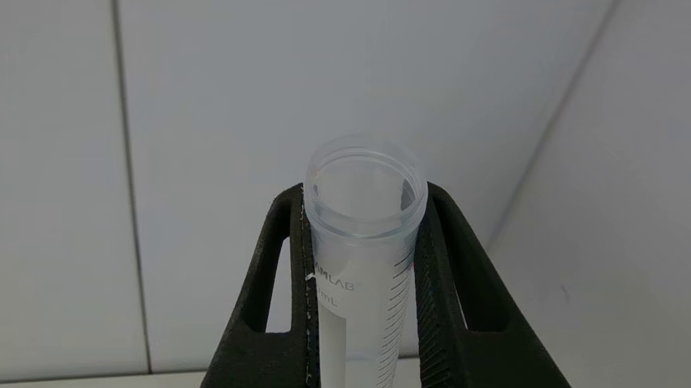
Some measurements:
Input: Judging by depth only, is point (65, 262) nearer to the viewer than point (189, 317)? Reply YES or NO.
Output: YES
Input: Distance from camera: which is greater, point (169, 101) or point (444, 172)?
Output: point (444, 172)
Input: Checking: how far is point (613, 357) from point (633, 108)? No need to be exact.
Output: about 22 cm
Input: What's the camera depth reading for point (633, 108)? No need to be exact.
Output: about 39 cm
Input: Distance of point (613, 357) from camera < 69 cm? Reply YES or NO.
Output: YES
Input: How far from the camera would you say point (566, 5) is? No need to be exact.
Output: about 38 cm
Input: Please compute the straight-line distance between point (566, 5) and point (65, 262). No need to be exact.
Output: about 50 cm
